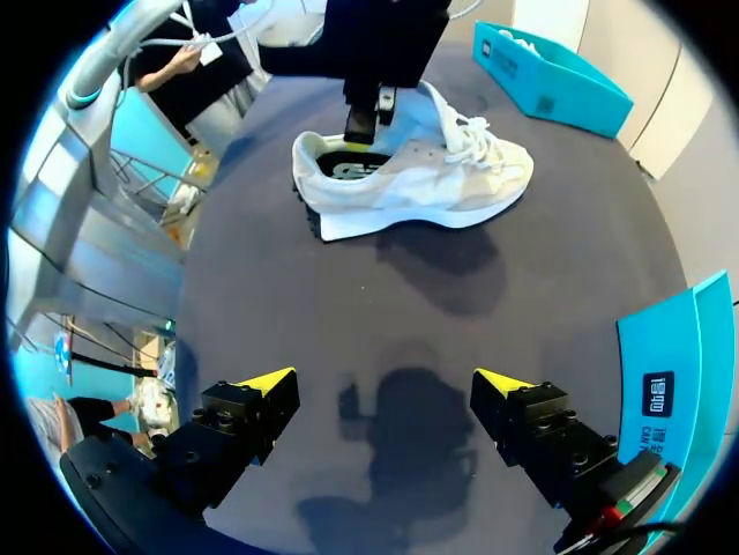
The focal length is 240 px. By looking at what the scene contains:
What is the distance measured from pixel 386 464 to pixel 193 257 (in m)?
0.412

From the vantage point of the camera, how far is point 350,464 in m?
0.206

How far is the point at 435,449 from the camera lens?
0.204 meters

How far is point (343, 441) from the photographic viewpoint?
215mm

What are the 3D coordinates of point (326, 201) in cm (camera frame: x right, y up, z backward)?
(-5.9, 8.3, -22.8)

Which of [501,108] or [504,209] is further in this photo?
[501,108]

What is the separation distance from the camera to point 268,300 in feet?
0.895

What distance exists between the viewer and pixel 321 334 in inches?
9.98

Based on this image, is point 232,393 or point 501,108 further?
point 501,108

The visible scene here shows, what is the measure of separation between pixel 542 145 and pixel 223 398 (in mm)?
506

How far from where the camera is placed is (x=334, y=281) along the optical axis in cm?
27.1

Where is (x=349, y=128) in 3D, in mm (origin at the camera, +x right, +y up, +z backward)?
(-22, 95, -126)

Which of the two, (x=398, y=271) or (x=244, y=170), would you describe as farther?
(x=244, y=170)

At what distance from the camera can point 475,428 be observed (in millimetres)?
206

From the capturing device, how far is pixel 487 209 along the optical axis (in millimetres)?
256

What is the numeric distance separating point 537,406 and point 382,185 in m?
0.205

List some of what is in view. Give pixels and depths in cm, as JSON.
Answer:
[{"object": "shoe", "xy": [427, 175], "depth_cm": 21.0}]

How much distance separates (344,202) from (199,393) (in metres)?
0.323
